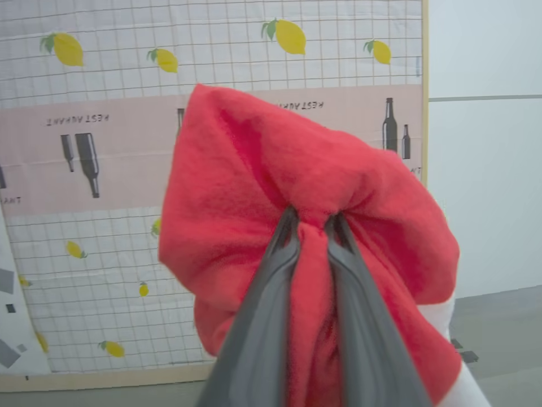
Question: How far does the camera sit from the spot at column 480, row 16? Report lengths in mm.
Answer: 853mm

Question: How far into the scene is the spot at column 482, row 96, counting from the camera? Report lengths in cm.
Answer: 91.6cm

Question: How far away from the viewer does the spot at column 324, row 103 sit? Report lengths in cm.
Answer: 76.3cm

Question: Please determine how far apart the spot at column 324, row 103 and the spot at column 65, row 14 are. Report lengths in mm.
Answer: 699mm

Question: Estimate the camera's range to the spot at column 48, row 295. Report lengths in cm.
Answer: 89.1cm

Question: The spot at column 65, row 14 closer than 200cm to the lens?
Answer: yes

